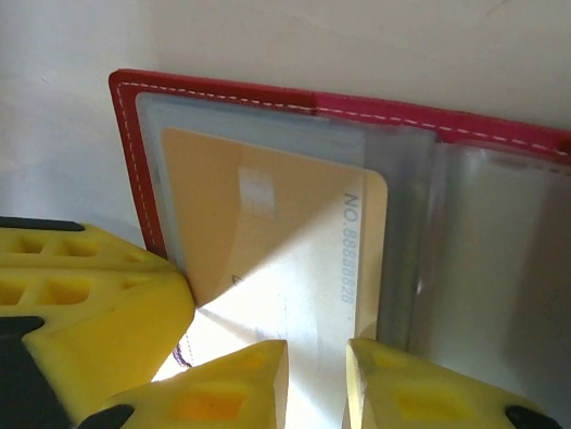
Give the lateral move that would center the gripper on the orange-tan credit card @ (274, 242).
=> The left-right offset of the orange-tan credit card @ (274, 242) with respect to the end effector is 1.0 cm to the left.
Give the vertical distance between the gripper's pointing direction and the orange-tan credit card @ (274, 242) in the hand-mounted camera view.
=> In the end effector frame, the vertical misalignment between the approach axis and the orange-tan credit card @ (274, 242) is 2.4 cm up.
